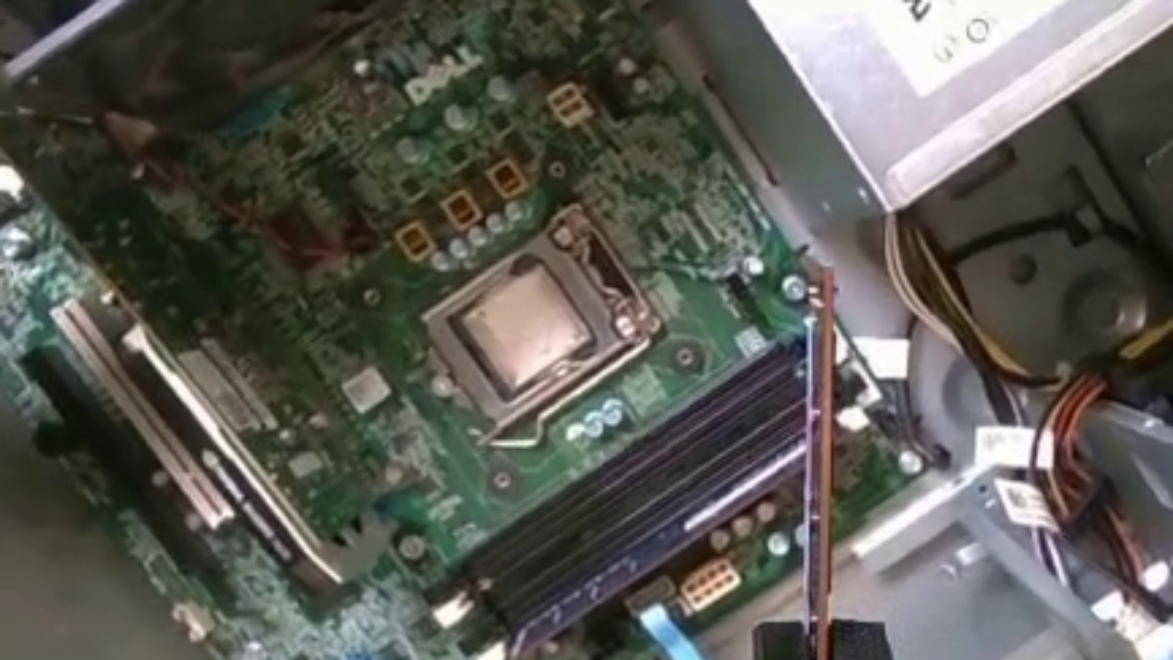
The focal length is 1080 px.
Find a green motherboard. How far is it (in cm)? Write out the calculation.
Pixel: (476, 251)
Endpoints: (122, 536), (717, 132)
Size in the image = √((717 - 122)² + (536 - 132)²) = 719 px
Actual size ≈ 24.5 cm
Depth = focal length · actual size / size in the image = 1080 · 24.5 / 719 = 36.8 cm
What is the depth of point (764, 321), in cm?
36.4
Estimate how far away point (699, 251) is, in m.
0.361
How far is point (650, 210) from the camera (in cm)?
35.9
